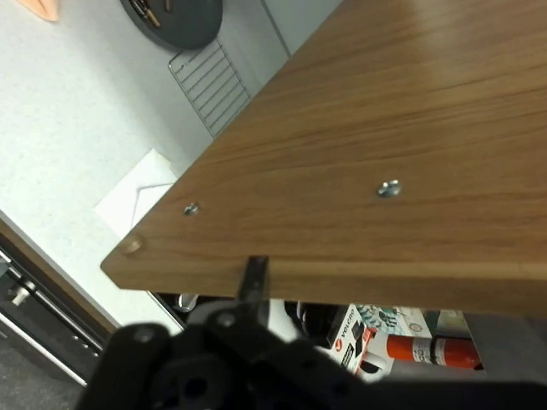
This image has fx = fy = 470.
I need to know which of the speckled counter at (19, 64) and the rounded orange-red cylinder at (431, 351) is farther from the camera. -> The rounded orange-red cylinder.
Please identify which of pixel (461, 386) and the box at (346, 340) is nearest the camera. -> Pixel (461, 386).
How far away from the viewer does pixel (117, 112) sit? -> 81.2 cm.
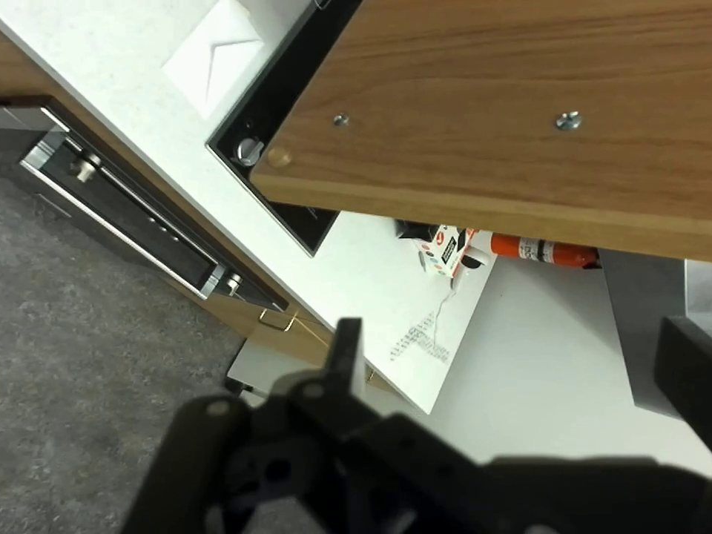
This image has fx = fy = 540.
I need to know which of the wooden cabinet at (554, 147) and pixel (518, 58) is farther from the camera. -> Pixel (518, 58).
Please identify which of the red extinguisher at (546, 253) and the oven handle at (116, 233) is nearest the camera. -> The oven handle.
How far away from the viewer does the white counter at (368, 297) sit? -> 113.5 cm.
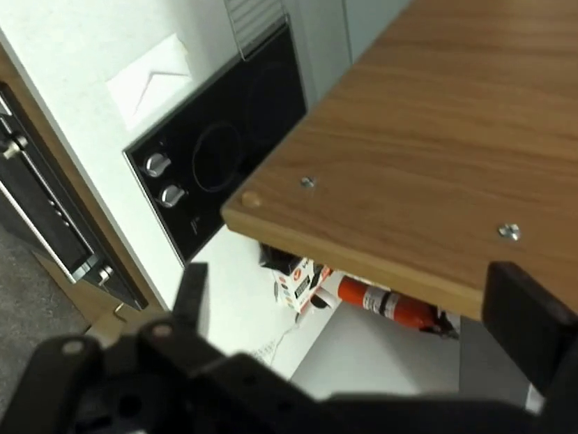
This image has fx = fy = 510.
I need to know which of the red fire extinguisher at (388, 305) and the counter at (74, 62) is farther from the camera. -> The red fire extinguisher.
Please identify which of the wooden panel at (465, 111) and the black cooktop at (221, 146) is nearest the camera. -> The wooden panel.
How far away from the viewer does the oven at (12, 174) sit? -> 94.7 cm.
